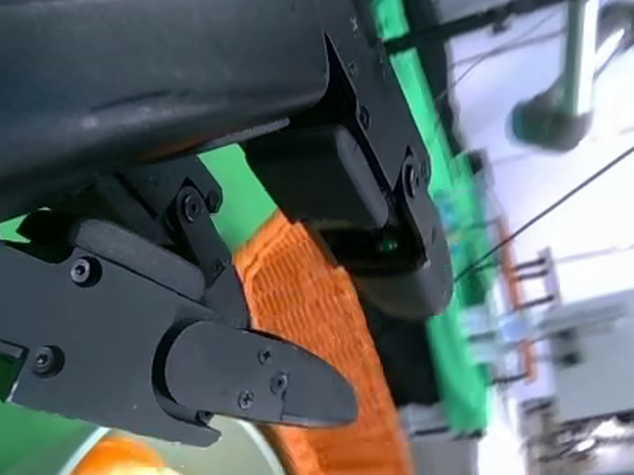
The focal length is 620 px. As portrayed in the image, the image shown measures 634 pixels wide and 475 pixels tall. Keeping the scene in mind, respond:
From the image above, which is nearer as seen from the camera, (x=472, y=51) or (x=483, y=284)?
(x=483, y=284)

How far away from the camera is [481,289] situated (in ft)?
3.805

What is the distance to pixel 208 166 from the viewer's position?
0.507 meters

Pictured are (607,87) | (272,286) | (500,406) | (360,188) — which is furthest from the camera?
(607,87)

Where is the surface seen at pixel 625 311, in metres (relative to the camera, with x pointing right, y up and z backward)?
(0.784, -0.188, -1.526)

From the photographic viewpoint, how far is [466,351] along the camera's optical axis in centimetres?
108.1

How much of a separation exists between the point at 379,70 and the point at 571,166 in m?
2.119

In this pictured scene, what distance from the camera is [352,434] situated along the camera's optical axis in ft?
1.792

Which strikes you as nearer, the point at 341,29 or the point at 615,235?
the point at 341,29

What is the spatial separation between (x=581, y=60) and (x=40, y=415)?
1420 mm

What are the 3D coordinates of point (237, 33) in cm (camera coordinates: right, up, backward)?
(-1.0, 2.5, -7.9)

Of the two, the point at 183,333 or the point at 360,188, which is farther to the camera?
the point at 360,188

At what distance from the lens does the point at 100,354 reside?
0.293 feet

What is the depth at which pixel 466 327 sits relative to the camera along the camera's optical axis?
1.090m

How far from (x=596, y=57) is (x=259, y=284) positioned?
1.445 metres

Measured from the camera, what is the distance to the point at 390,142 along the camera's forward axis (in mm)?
125

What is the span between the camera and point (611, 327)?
1541 mm

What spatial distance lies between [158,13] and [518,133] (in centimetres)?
167.0

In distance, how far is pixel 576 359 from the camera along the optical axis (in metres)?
1.499

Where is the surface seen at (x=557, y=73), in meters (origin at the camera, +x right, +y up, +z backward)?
(0.752, 0.512, -1.920)

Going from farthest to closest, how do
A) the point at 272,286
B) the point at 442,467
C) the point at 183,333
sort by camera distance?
the point at 442,467
the point at 272,286
the point at 183,333

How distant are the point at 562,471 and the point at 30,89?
623.3 centimetres
